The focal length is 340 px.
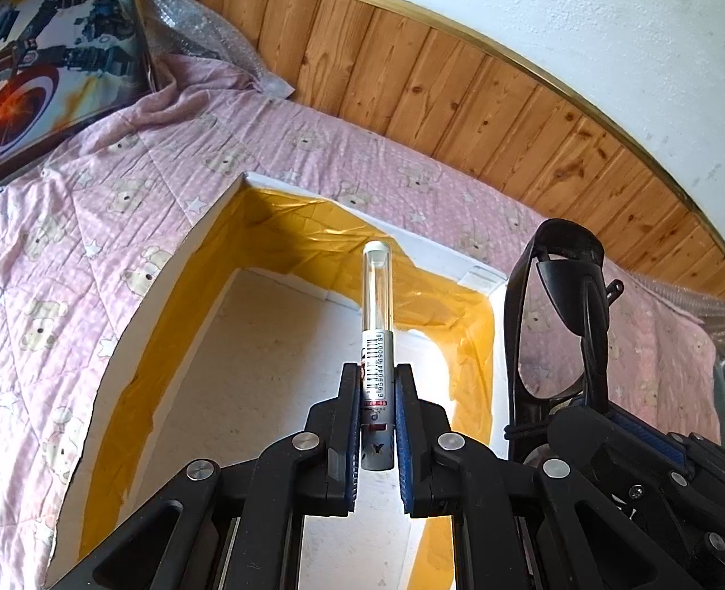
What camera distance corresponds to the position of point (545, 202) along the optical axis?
559mm

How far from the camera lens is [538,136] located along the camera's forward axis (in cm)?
47.2

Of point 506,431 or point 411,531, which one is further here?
point 411,531

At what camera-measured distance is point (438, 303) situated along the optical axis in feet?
1.012

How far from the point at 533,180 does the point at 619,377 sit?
14.43 inches

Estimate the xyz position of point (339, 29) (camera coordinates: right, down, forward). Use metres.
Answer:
(-0.040, -0.416, 0.426)

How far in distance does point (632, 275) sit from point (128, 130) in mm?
976

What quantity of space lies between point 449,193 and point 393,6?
0.314 m

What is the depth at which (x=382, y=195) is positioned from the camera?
0.458 m

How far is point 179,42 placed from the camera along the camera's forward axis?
0.403m

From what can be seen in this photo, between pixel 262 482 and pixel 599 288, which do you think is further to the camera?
pixel 599 288

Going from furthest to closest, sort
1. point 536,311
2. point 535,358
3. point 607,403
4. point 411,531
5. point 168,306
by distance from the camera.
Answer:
1. point 536,311
2. point 535,358
3. point 411,531
4. point 168,306
5. point 607,403

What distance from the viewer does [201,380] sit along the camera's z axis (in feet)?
0.846

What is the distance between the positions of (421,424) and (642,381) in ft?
1.863

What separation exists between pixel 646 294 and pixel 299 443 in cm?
81.6

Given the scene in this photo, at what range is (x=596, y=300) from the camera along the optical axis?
0.100 meters

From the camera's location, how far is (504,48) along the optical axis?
38.4cm

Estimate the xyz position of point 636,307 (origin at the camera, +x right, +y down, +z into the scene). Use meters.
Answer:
(0.552, 0.031, 0.536)

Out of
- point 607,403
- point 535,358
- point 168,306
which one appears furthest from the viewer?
point 535,358

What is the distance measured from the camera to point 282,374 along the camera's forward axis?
11.19 inches

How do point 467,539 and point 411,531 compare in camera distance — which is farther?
point 411,531

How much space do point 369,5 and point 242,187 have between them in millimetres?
393

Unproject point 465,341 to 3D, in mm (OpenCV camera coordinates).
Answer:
(91, 42, 296)
